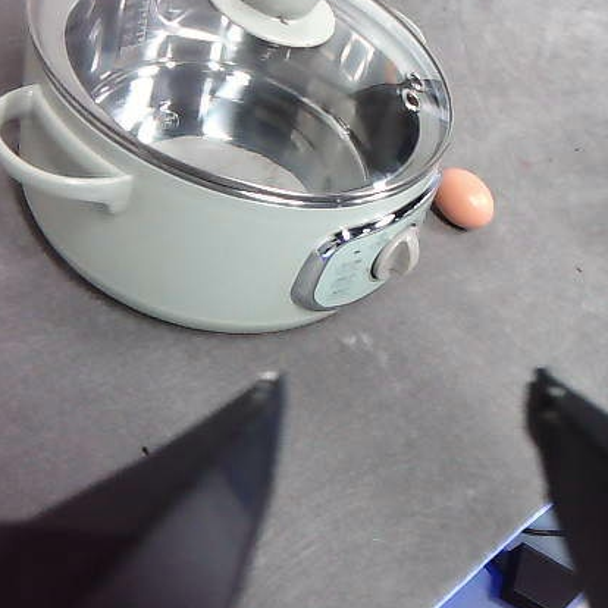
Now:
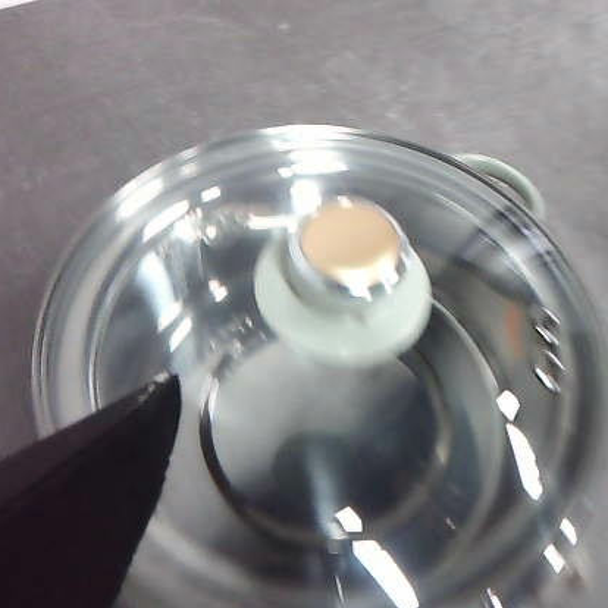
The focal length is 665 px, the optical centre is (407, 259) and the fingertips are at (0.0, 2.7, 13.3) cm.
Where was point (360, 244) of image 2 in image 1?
out of view
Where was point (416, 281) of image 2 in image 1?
[323, 13]
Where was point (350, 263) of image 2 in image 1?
out of view
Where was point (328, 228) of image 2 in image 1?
out of view
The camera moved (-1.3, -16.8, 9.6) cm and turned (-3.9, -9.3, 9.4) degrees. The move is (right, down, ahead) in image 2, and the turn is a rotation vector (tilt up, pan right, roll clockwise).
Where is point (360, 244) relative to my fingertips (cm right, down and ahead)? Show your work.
Same point in image 1: out of view, so can't triangulate
Estimated depth ≈ 25.9 cm
Right of the camera = (x - centre x) × depth / focal length = (360 - 407) × 25.9 / 665 = -1.8 cm
Down from the camera = (y - centre y) × depth / focal length = (244 - 259) × 25.9 / 665 = -0.6 cm
Offset = (right, down, depth) - fingertips = (-1.8, -0.6, 25.9) - (0.0, 2.7, 13.3) = (-1.8, -3.3, 12.6) cm
If I closed now, would that point be between the fingertips? no
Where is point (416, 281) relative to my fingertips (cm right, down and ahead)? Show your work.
Same point in image 1: (323, 13)
Lens distortion: small
Corrected for the turn = (323, 13) rotated by (3.9, 9.3, -9.4) degrees = (387, -28)
Shift in y = -28 - 281 = -309 px
Pixels from centre = -28 - 259 = -287 px
Depth = (focal length × move down - pixels from centre × move ahead) / shift = (665 × (-16.8) - (-287) × 9.6) / (-309) = (-11172 - (-2755.2)) / (-309) = -8416.8 / (-309) = 27.2 cm
Right of the camera = (x - centre x) × depth / focal length = (416 - 407) × 27.2 / 665 = 0.4 cm
Down from the camera = (y - centre y) × depth / focal length = (281 - 259) × 27.2 / 665 = 0.9 cm
Offset = (right, down, depth) - fingertips = (0.4, 0.9, 27.2) - (0.0, 2.7, 13.3) = (0.4, -1.8, 13.9) cm
If I closed now, would that point be between the fingertips? no
